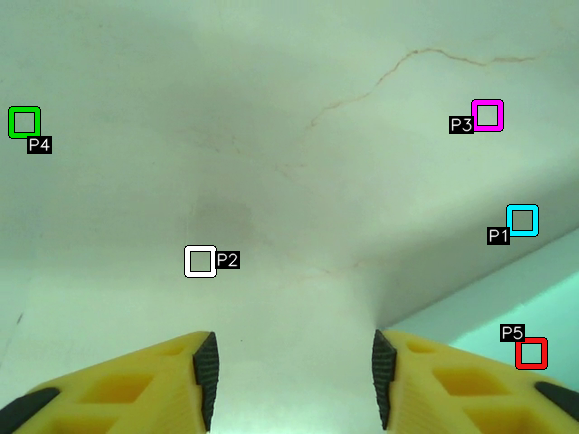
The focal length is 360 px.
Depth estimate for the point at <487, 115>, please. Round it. 7 in
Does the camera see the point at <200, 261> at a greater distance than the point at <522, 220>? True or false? false
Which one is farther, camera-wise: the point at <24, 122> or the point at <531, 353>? the point at <531, 353>
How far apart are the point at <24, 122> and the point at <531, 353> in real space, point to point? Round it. 10 in
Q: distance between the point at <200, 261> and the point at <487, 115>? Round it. 6 in
